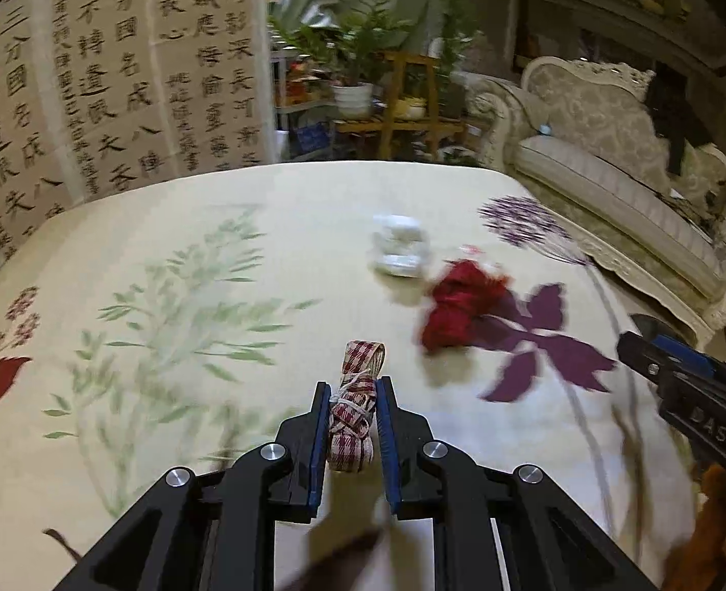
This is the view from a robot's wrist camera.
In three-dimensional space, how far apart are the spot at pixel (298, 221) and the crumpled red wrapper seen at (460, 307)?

16.4 centimeters

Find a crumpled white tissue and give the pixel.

(400, 246)

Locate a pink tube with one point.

no pink tube in this image

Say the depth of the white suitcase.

not in the image

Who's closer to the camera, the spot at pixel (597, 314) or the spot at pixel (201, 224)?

the spot at pixel (597, 314)

